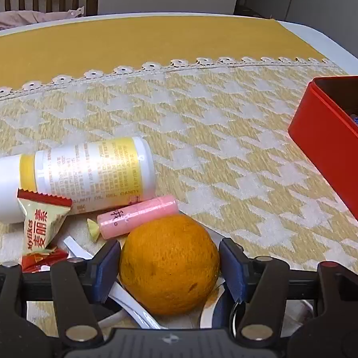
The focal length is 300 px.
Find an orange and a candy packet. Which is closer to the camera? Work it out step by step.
Orange: pixel (168, 267), depth ~ 12.7 cm
Candy packet: pixel (40, 222), depth ~ 16.3 cm
Compare the depths: 12.7 < 16.3
Answer: orange
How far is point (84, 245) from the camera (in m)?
0.19
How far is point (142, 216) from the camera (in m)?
0.19
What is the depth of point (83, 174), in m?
0.18
